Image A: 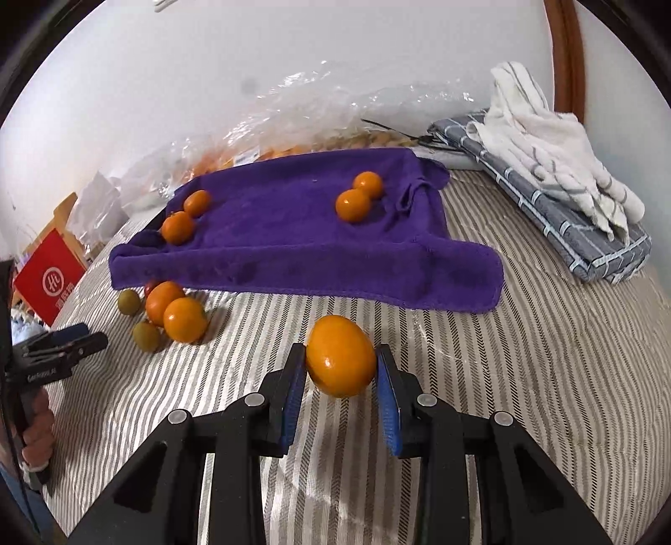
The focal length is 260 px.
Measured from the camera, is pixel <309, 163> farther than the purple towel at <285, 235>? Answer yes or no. Yes
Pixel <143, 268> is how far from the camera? About 21 cm
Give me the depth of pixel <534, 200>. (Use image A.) About 18 cm
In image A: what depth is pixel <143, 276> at About 22 cm
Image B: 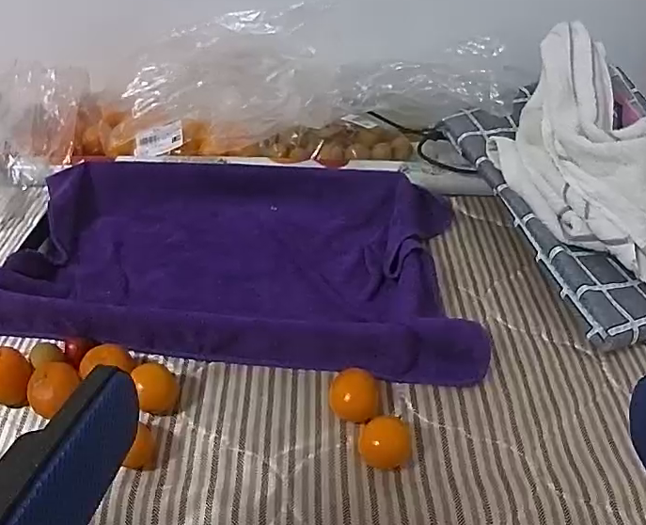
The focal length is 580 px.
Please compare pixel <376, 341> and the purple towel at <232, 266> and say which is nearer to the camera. Pixel <376, 341>
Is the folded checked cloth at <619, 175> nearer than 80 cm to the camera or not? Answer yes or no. Yes
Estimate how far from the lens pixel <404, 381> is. About 39 cm
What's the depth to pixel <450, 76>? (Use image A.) About 27 cm
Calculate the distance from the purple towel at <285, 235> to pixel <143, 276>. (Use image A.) About 16 cm
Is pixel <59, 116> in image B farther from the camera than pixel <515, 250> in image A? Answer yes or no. Yes
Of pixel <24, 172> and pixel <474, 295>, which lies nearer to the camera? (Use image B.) Pixel <474, 295>
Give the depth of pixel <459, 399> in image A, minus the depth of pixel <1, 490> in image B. 4 cm
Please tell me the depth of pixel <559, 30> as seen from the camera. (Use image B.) About 51 cm
